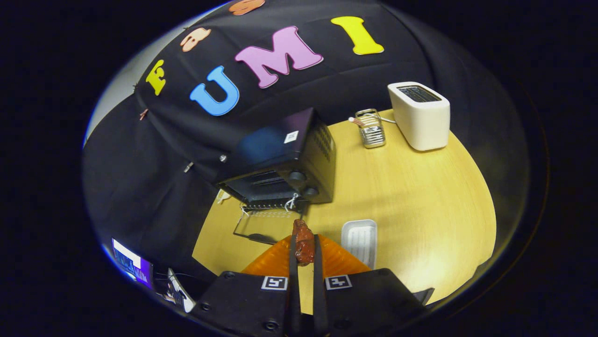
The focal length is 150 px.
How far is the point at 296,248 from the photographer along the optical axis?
107 millimetres

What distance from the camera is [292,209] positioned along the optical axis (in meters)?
0.420

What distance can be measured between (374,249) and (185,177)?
4.154 ft

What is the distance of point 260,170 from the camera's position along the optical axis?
1.039 feet

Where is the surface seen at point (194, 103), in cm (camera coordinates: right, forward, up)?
(-68.9, 67.5, 51.4)

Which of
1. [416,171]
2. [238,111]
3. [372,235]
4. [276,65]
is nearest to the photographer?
[372,235]

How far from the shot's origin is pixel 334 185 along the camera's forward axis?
0.425 metres

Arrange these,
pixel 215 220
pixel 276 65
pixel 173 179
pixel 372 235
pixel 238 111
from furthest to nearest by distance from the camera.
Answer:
pixel 173 179, pixel 238 111, pixel 215 220, pixel 276 65, pixel 372 235

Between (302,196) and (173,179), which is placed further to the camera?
(173,179)

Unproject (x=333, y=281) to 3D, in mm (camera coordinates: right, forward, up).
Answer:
(16, 59, -63)

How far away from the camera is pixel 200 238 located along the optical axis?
0.623 m

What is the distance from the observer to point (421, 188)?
10.99 inches

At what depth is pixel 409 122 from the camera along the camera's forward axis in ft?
1.000

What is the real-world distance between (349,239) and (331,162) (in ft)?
0.796

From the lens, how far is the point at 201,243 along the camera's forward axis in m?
0.587

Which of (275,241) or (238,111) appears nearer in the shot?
(275,241)

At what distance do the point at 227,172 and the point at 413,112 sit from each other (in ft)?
1.702

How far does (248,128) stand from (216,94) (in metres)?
0.318

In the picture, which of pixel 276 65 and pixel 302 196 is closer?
pixel 302 196

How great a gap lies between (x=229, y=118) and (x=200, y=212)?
83.9cm

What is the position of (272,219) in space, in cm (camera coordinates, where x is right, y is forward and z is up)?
(-9.7, 44.8, -15.9)

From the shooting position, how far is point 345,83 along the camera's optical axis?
57.1 centimetres

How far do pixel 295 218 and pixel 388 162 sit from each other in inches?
12.32
